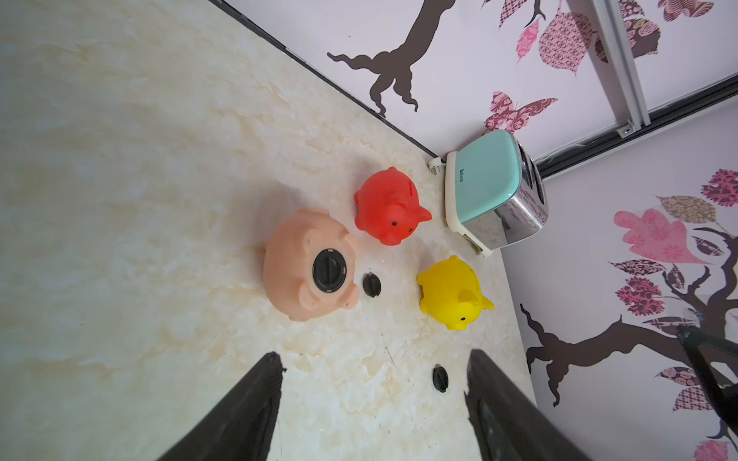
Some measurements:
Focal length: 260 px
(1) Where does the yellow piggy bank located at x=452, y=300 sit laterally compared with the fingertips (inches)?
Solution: 5.3 in to the right.
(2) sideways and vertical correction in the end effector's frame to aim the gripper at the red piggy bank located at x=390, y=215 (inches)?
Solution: 1.1 in to the right, 3.2 in down.
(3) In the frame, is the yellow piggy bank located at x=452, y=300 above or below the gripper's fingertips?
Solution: Above.
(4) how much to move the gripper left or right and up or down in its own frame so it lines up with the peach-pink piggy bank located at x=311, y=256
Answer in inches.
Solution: 2.4 in to the left, 2.4 in down.
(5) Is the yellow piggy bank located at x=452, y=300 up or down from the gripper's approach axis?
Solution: Down.
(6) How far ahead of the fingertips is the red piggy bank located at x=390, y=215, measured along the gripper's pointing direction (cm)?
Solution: 29.2 cm.
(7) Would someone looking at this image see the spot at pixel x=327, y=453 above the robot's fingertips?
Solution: No.
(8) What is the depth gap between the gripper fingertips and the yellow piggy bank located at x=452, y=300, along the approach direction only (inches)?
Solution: 10.7 in.
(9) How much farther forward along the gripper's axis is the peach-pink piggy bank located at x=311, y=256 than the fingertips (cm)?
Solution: 15.8 cm.
